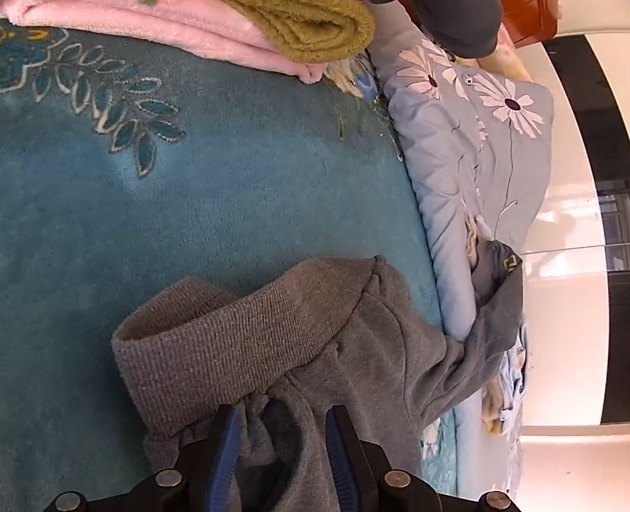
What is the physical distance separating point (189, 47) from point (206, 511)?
0.846 feet

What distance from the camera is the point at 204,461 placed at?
7.3 centimetres

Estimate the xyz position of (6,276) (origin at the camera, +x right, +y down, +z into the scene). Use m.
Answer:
(-0.123, 0.001, 0.096)

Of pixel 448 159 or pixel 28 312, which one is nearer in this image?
pixel 28 312

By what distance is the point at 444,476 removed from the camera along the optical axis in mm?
446

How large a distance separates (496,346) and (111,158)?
522 mm

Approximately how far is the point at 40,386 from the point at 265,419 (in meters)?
0.102

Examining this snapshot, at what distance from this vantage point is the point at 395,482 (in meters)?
0.067

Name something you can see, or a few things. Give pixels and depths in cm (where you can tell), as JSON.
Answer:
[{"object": "grey knit garment", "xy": [361, 355], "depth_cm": 19.1}, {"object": "ribbed band", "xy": [228, 332]}, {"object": "folded pink blanket", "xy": [118, 11]}, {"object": "light blue daisy-print quilt", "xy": [468, 145], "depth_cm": 58.7}]

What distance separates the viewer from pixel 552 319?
1476mm

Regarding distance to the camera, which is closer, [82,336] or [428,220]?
[82,336]

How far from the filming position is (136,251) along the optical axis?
0.150 metres

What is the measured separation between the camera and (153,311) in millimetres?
128

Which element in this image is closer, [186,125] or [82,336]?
[82,336]

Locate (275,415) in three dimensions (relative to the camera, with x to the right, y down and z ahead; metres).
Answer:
(-0.017, 0.071, 0.140)

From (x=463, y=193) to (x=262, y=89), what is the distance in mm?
443

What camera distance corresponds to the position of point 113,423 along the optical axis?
0.389ft

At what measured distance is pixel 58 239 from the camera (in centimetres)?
11.9
